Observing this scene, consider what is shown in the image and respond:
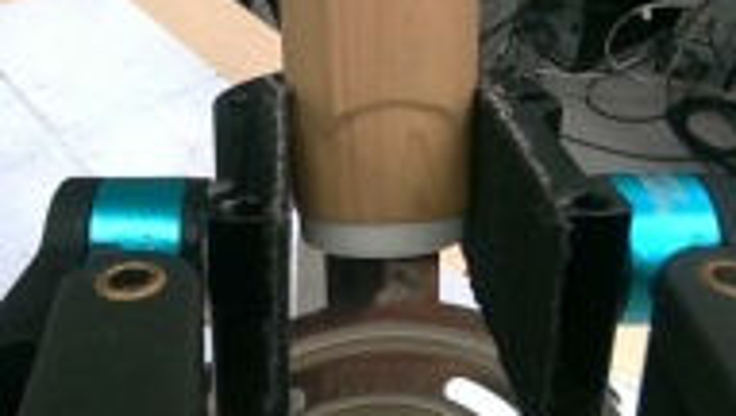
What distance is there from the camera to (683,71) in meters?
1.774

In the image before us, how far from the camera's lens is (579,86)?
1.787 meters

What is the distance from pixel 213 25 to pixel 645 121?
1.231 meters

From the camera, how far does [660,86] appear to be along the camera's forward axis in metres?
1.808

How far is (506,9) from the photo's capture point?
6.227 feet

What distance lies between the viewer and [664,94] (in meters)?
1.785

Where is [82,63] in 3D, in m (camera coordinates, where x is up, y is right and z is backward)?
(0.110, -0.218, -0.617)

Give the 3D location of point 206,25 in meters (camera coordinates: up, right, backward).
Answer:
(0.156, -0.138, -0.692)

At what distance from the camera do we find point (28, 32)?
2.092ft

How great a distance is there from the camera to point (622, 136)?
1679mm

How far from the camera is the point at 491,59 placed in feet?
5.905

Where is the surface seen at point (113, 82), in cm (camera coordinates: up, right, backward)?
(9.3, -18.9, -60.2)

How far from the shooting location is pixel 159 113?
0.584 m
